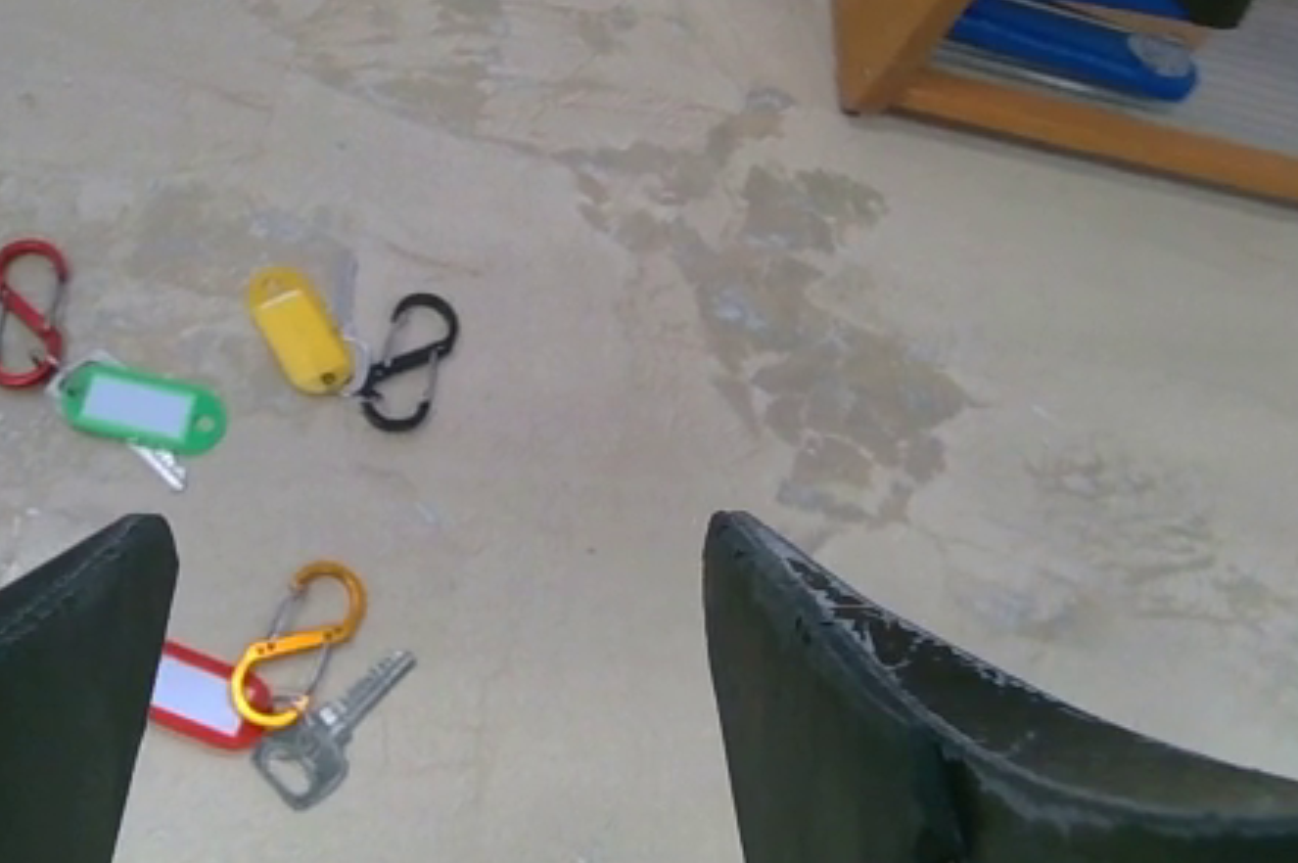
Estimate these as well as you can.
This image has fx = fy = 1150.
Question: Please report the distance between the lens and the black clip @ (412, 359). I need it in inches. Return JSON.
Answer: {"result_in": 14.7}

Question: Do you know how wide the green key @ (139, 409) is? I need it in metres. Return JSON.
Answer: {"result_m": 0.022}

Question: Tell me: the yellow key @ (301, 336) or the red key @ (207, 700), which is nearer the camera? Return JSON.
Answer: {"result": "red key"}

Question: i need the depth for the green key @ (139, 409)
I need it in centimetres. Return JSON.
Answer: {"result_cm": 34.6}

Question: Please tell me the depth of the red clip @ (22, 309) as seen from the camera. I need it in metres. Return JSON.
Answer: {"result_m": 0.350}

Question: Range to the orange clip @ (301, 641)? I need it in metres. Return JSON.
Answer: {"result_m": 0.323}

